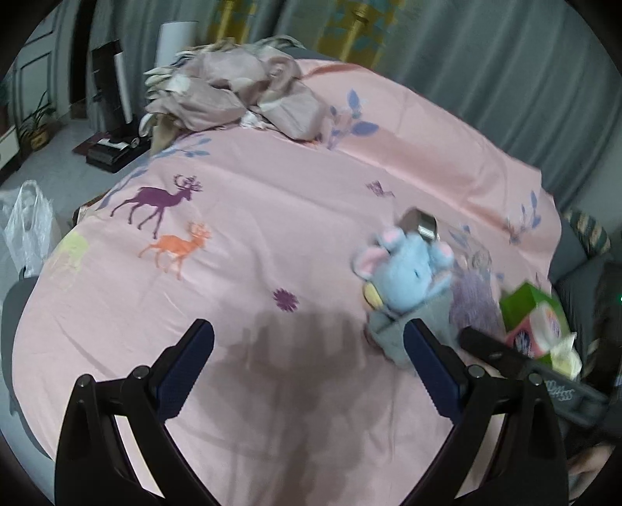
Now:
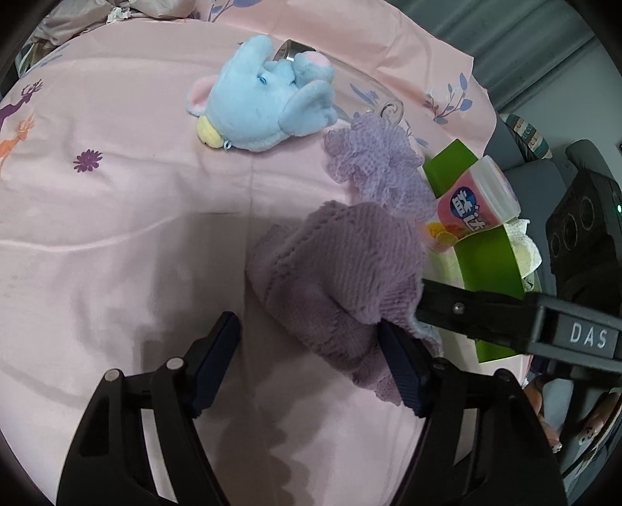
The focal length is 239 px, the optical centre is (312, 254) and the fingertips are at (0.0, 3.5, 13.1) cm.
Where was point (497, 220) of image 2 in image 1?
[543, 353]
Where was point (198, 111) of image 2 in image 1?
[363, 275]
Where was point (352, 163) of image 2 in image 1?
[464, 311]
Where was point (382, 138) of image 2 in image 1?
[477, 293]
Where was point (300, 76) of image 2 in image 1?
[434, 262]
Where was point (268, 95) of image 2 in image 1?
[419, 285]
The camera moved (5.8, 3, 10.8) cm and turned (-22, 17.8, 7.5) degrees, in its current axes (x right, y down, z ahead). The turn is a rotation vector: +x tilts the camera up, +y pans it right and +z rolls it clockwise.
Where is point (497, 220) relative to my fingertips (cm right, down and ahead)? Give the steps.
Same point in image 1: (543, 353)
Lens distortion: too large to triangulate
Depth by eye: about 16.3 cm
Right of the camera: about 16.5 cm
Down from the camera: about -3.0 cm
From the fingertips = (right, down, depth) - fingertips = (16.5, -3.0, 16.3) - (0.0, 3.5, 13.1) = (16.5, -6.5, 3.2) cm
Between the fingers? no
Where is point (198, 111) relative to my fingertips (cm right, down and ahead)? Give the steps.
Same point in image 1: (363, 275)
Lens distortion: too large to triangulate
Depth by eye: about 14.4 cm
Right of the camera: about -8.8 cm
Down from the camera: about -11.0 cm
From the fingertips = (right, down, depth) - fingertips = (-8.8, -11.0, 14.4) - (0.0, 3.5, 13.1) = (-8.8, -14.5, 1.3) cm
Between the fingers? no
